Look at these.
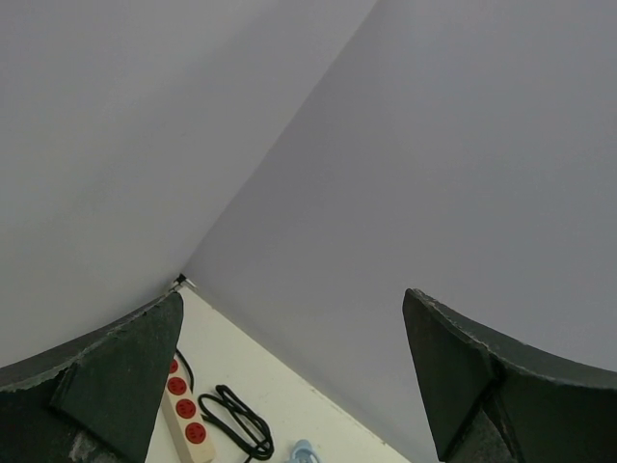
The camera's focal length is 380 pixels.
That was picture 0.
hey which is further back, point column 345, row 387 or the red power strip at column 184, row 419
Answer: point column 345, row 387
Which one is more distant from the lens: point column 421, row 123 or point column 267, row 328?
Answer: point column 267, row 328
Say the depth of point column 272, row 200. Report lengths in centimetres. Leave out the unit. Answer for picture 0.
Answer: 90.4
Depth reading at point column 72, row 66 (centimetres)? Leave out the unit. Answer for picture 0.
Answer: 29.8
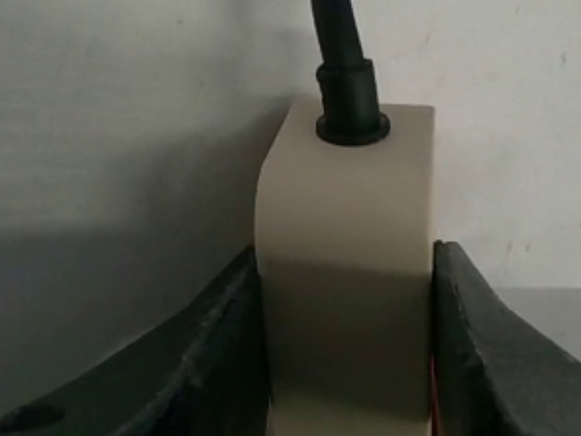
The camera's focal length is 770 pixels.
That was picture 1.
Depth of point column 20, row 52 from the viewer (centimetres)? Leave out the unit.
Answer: 11.5
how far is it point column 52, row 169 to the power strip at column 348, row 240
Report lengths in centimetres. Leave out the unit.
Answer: 4.8
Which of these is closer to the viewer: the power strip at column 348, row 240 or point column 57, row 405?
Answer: point column 57, row 405
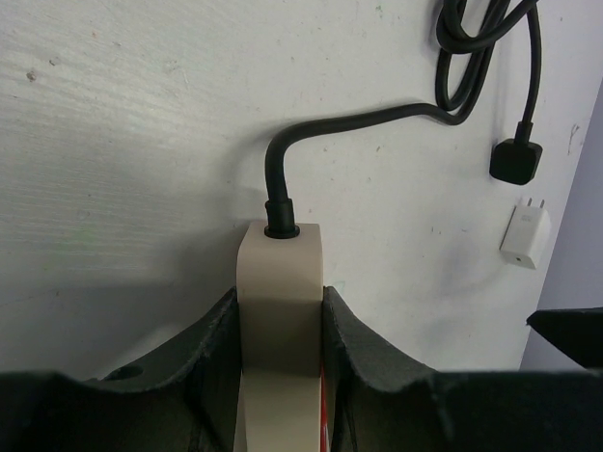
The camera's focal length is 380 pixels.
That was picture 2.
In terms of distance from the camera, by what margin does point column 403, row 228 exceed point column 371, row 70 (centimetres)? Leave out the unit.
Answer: 5.8
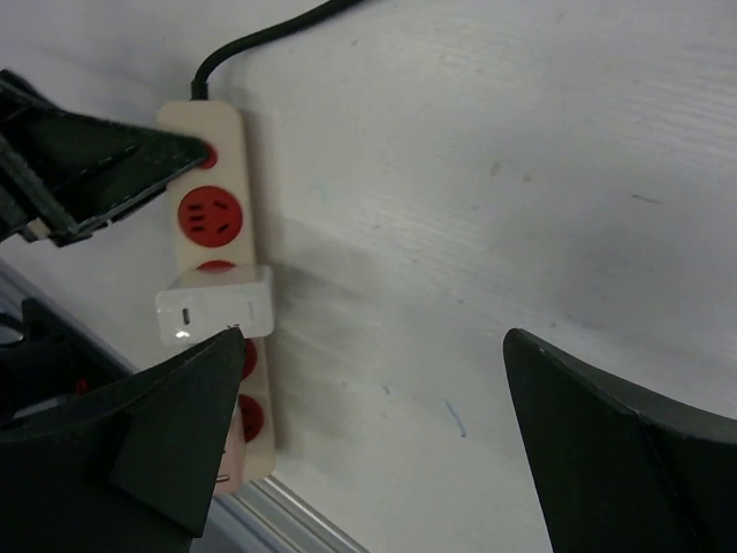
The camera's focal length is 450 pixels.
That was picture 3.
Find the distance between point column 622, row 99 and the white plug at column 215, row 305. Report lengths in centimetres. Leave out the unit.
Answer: 20.4
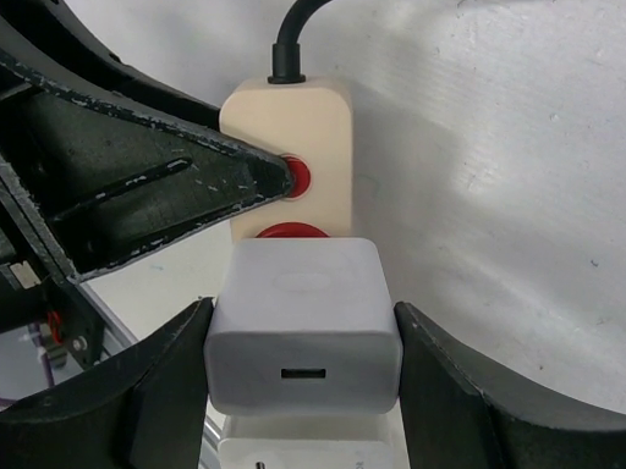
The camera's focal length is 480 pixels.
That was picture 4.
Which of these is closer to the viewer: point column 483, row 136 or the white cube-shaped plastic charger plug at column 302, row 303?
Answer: white cube-shaped plastic charger plug at column 302, row 303
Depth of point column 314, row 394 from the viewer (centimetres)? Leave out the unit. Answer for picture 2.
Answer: 13.6
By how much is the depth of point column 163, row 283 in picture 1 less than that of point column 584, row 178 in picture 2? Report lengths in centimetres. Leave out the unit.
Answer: 48.9
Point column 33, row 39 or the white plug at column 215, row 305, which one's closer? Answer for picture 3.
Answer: white plug at column 215, row 305
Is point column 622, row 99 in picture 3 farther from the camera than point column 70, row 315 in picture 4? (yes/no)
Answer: No
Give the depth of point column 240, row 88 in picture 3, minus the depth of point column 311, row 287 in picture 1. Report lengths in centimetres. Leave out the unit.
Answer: 15.8
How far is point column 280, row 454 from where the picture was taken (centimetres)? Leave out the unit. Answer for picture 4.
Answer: 15.3
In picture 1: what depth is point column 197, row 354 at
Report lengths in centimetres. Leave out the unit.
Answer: 9.8
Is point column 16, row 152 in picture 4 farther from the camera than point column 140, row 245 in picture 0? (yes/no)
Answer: No
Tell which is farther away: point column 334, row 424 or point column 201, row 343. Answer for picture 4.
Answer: point column 334, row 424
